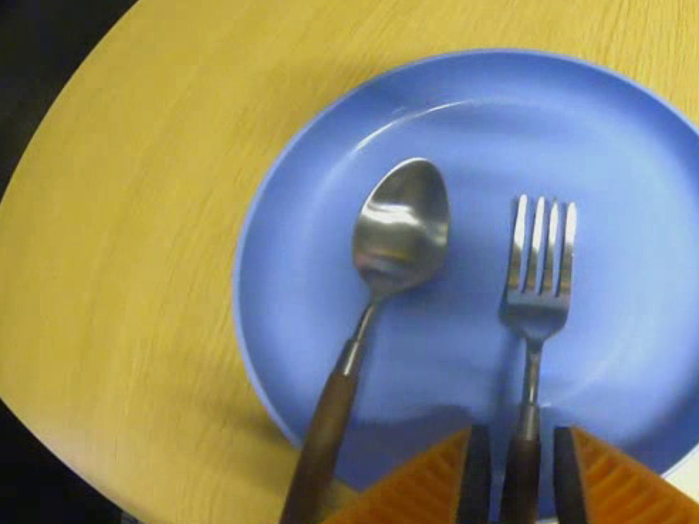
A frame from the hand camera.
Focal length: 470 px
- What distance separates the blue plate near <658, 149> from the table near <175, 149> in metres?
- roughly 0.274 meters
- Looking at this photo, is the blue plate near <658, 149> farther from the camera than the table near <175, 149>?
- no
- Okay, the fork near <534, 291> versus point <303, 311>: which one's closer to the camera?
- the fork near <534, 291>
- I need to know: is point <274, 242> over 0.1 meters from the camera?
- yes
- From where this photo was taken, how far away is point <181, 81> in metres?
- roughly 0.304 meters
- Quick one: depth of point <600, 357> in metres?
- roughly 0.155 meters
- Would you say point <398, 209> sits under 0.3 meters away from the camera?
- yes
